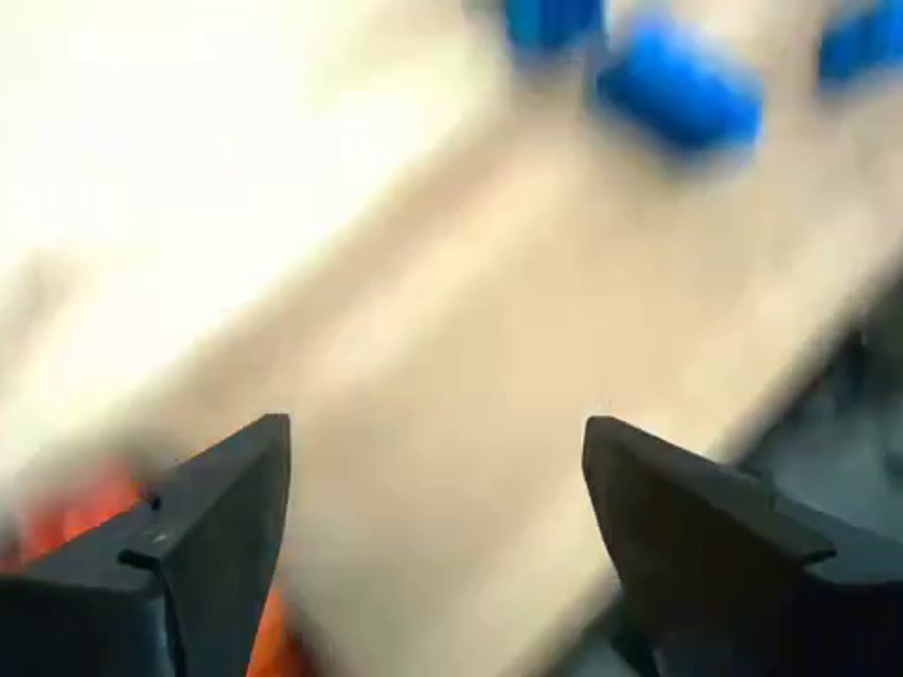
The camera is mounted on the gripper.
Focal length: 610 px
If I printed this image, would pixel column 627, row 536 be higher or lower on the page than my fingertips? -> Lower.
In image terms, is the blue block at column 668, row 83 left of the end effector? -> No.
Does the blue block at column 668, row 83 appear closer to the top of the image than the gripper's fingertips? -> Yes.
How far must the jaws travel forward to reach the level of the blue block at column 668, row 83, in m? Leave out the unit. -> 0.154
